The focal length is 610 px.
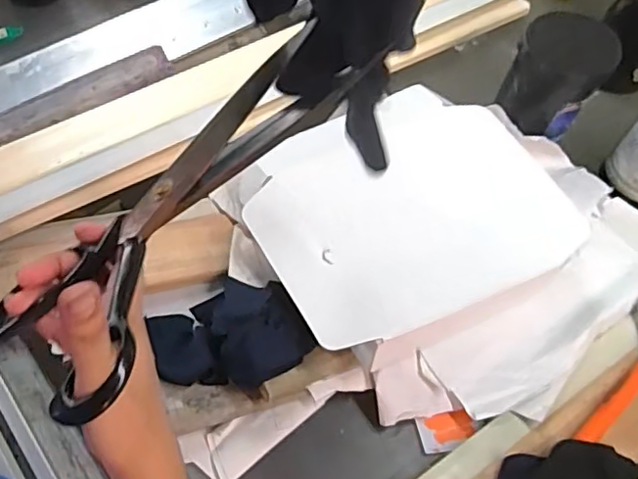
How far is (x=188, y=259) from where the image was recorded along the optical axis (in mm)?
697

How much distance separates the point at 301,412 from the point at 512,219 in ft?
1.02

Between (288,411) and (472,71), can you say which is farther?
(472,71)

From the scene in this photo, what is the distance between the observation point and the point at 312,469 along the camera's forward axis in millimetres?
636

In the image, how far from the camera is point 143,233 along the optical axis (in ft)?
1.13

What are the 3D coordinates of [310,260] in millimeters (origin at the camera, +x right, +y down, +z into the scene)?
(-12, 23, 640)

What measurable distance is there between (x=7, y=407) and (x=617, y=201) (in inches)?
30.39

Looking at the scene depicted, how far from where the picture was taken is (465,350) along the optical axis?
26.57 inches

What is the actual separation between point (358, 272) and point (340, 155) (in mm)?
149

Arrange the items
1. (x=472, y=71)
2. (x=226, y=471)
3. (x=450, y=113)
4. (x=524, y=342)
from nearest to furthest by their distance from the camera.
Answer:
(x=226, y=471) → (x=524, y=342) → (x=450, y=113) → (x=472, y=71)

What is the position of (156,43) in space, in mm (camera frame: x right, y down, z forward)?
(-233, -273, 847)

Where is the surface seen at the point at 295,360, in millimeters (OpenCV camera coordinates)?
(-28, 128, 627)

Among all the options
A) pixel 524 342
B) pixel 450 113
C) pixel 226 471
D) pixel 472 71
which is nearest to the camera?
pixel 226 471

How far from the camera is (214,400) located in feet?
2.04

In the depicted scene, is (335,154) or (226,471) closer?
(226,471)

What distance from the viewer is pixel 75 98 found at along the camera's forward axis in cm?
78.4

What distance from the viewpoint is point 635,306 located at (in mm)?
721

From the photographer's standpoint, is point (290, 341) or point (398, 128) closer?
point (290, 341)

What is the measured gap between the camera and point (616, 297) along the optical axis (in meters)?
0.72

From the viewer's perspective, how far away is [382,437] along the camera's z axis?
65.2cm

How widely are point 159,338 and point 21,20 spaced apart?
2.099 feet

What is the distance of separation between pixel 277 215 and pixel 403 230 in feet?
0.45

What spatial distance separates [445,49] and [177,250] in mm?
498
